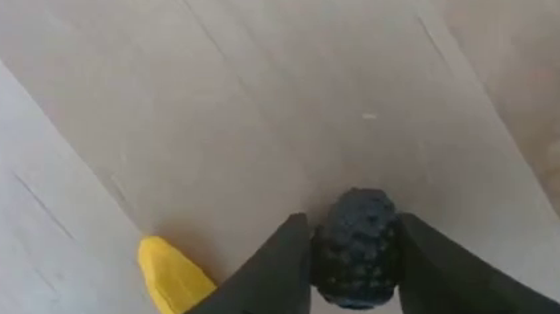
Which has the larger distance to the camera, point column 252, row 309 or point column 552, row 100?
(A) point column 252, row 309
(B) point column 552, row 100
B
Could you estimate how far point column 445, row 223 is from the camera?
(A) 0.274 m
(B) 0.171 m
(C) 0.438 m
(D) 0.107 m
D
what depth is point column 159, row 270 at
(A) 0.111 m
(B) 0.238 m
A
